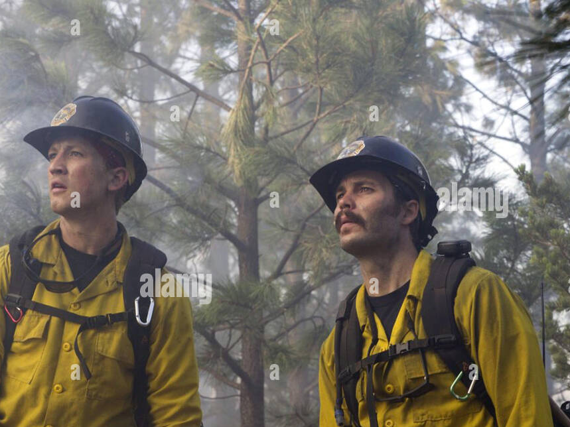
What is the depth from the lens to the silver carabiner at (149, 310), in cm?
319.1
